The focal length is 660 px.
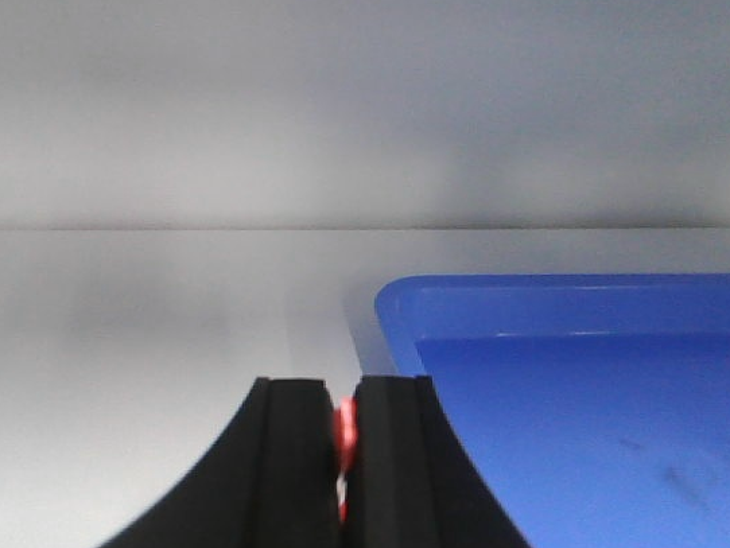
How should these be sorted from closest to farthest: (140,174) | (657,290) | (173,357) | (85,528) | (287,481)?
(287,481), (85,528), (173,357), (657,290), (140,174)

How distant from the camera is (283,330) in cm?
38.3

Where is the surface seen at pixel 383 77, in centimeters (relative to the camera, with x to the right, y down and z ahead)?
(1.3, -13.9, 46.5)

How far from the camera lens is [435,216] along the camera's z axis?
532 millimetres

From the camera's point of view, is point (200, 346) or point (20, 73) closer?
point (200, 346)

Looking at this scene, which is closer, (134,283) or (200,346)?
(200,346)

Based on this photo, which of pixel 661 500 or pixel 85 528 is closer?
pixel 85 528

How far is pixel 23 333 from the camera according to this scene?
361mm

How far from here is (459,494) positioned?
8.4cm

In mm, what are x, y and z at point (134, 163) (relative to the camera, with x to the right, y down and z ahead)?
(-161, -77, 459)

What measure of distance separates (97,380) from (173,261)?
0.406ft

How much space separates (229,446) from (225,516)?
15 mm

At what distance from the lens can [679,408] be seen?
1.159 ft

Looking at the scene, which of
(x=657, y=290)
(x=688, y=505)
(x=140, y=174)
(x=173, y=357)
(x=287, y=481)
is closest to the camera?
(x=287, y=481)

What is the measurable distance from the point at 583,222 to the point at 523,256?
10.0 centimetres

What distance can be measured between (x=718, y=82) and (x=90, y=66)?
46.2cm

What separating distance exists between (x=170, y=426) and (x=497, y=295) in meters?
0.20

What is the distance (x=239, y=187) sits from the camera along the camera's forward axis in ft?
1.59

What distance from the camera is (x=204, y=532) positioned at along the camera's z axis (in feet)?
0.24

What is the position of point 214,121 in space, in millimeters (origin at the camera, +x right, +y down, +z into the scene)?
(-104, -106, 456)

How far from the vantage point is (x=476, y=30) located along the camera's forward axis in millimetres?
463

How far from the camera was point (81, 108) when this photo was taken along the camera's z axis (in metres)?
0.43
